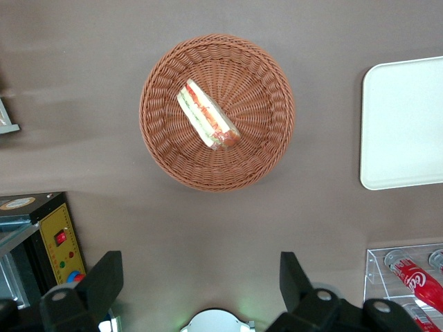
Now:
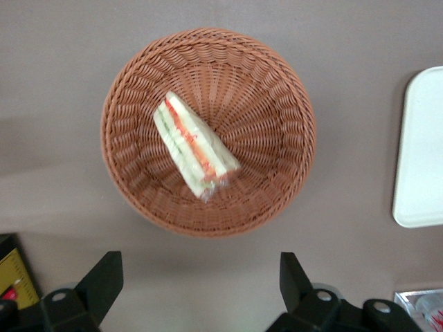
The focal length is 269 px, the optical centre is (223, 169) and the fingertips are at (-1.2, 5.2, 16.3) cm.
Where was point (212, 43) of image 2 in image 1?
[220, 44]
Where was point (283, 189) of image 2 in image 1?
[272, 153]
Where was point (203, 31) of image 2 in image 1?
[214, 36]
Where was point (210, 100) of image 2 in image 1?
[218, 86]
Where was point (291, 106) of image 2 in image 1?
[276, 90]
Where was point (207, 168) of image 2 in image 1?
[216, 127]
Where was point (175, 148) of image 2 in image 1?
[193, 117]
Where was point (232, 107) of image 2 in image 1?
[234, 91]
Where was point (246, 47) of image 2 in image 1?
[244, 47]
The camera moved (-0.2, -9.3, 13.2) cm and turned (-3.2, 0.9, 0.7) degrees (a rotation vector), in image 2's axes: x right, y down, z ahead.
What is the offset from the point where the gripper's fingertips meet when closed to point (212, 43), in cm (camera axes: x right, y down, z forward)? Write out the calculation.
Match in image 1: (220, 44)
Lens distortion: small
Corrected for the turn = (220, 44) rotated by (3.2, -0.9, -0.7) degrees = (214, 25)
Disparity in y = 25 − 43 = -18 px
Pixels from centre = 25 − 169 = -144 px
Depth = (focal length × move down − pixels from centre × move ahead) / disparity = (269 × (-9.3) − (-144) × 13.2) / (-18) = (-2501.7 − (-1900.8)) / (-18) = -600.9 / (-18) = 33.4 cm
Right of the camera = (x − centre x) × depth / focal length = (212 − 223) × 33.4 / 269 = -1.4 cm
Down from the camera = (y − centre y) × depth / focal length = (43 − 169) × 33.4 / 269 = -15.6 cm
Offset = (right, down, depth) − fingertips = (-1.4, -15.6, 33.4) − (-1.2, 5.2, 16.3) = (-0.2, -20.8, 17.1) cm
If I closed now, would that point be between the fingertips? no
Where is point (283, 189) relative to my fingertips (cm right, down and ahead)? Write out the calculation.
Match in image 1: (272, 153)
Lens distortion: small
Corrected for the turn = (272, 153) rotated by (3.2, -0.9, -0.7) degrees = (268, 137)
Disparity in y = 137 − 189 = -52 px
Pixels from centre = 137 − 169 = -32 px
Depth = (focal length × move down − pixels from centre × move ahead) / disparity = (269 × (-9.3) − (-32) × 13.2) / (-52) = (-2501.7 − (-422.4)) / (-52) = -2079.3 / (-52) = 40.0 cm
Right of the camera = (x − centre x) × depth / focal length = (283 − 223) × 40.0 / 269 = 8.9 cm
Down from the camera = (y − centre y) × depth / focal length = (189 − 169) × 40.0 / 269 = 3.0 cm
Offset = (right, down, depth) − fingertips = (8.9, 3.0, 40.0) − (-1.2, 5.2, 16.3) = (10.1, -2.2, 23.7) cm
If I closed now, would that point be between the fingertips? no
